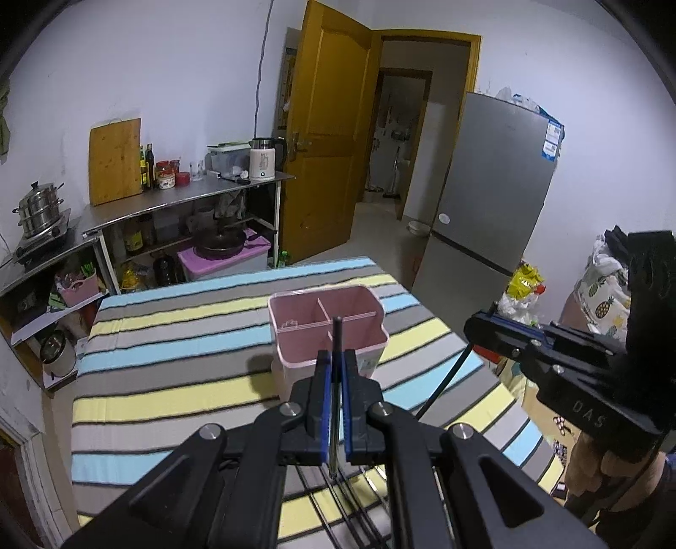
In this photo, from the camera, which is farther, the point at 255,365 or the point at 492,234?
the point at 492,234

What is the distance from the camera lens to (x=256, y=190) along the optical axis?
5.440 ft

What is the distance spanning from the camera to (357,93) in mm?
1504

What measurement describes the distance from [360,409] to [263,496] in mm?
44

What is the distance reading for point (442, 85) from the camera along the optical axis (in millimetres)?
2024

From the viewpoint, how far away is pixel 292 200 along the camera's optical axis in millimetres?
1639

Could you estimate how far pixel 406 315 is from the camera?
0.541 metres

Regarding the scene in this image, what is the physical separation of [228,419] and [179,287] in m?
0.371

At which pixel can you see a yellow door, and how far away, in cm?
[325, 139], 156.5 cm

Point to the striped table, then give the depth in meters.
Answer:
(169, 351), 0.377 meters

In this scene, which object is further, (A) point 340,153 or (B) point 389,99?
(B) point 389,99

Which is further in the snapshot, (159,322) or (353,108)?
(353,108)

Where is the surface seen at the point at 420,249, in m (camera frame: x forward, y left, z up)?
(2.543, -0.877, 0.416)

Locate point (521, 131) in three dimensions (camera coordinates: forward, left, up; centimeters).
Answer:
(73.2, -79.9, 67.8)

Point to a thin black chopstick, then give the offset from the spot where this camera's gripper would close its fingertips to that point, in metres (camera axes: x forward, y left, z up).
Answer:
(337, 334), offset (-0.003, -0.002, 0.013)

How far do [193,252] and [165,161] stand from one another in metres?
0.577

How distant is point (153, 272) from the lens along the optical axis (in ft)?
4.376

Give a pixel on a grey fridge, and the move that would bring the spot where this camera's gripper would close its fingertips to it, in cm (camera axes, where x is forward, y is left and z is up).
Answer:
[486, 186], offset (83.7, -69.1, 50.7)

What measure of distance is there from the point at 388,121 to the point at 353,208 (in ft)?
7.118

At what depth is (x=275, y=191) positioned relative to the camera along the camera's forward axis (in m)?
1.406

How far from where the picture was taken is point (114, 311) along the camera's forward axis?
43.1cm
